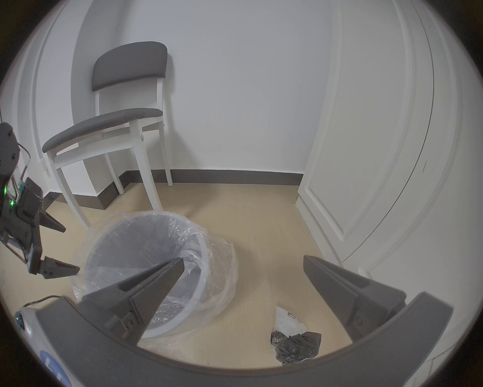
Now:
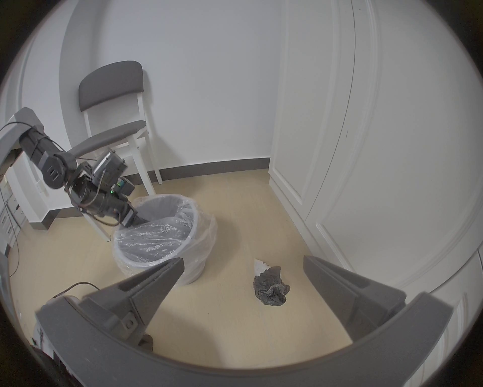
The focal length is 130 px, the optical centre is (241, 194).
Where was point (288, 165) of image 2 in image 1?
[330, 189]
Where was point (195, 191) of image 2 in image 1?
[209, 200]
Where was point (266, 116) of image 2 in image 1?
[301, 125]
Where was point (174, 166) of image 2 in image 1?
[188, 168]
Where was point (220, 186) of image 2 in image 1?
[239, 199]
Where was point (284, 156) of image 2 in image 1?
[325, 177]
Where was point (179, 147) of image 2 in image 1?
[197, 147]
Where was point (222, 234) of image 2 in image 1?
[237, 265]
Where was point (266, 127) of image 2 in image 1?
[299, 138]
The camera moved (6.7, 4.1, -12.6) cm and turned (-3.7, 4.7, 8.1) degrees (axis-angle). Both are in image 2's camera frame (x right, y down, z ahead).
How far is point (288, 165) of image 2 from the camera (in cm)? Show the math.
In image 1: (330, 189)
Lens distortion: too large to triangulate
Depth by eye: about 55.8 cm
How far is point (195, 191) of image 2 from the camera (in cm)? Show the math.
In image 1: (209, 200)
Lens distortion: small
Without the rotation = (209, 200) rotated by (3.7, -4.7, -8.1) degrees = (198, 197)
Parallax in y = 197 - 191 = 6 px, too small to triangulate
Depth by eye: about 77.6 cm
